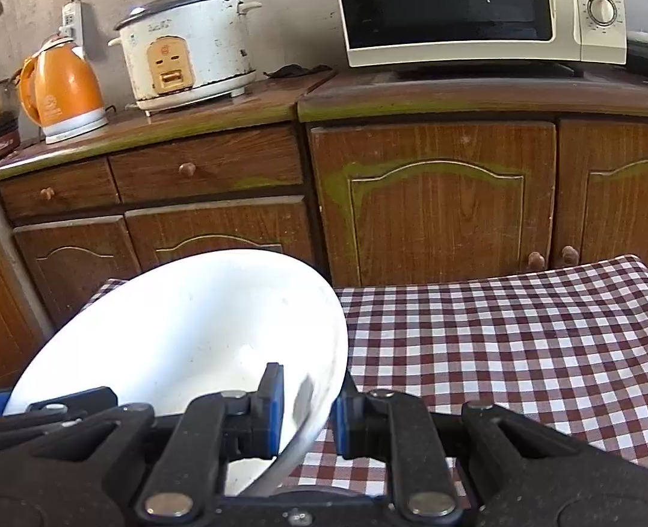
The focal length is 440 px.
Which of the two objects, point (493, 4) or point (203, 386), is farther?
point (493, 4)

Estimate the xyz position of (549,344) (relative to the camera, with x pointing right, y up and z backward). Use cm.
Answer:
(26.5, -9.4, -47.3)

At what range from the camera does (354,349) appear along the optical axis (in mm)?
529

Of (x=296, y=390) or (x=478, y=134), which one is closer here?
(x=296, y=390)

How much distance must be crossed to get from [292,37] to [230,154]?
0.509 metres

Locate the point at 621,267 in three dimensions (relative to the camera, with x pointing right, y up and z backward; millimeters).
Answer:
(448, -5, -566)

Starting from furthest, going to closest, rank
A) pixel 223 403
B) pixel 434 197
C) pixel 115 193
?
pixel 115 193 > pixel 434 197 > pixel 223 403

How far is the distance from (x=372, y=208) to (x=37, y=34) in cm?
129.4

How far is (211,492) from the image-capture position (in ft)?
0.193

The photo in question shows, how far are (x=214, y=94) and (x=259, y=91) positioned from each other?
0.089 metres

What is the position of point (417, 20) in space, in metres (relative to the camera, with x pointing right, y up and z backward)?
(0.147, 0.368, -0.603)

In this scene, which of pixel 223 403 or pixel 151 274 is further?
pixel 151 274

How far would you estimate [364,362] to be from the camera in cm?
50.5

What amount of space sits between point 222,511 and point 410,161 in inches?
24.88

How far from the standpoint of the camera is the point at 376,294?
2.068ft

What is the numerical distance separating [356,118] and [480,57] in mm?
221

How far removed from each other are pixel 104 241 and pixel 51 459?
0.885 meters

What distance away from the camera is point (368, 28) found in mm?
624

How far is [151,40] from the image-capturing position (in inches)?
28.53

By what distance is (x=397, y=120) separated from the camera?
0.617 metres

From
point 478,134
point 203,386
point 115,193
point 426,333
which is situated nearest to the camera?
point 203,386

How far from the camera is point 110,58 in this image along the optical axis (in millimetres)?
1135

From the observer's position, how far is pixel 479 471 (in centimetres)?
7.5
